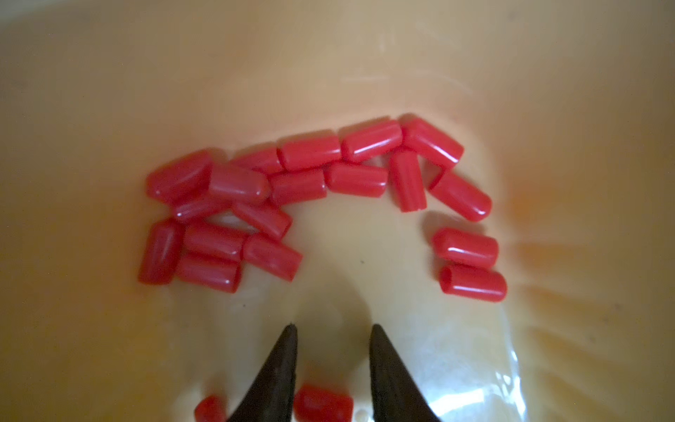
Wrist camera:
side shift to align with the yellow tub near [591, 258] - 6.9 cm to the right
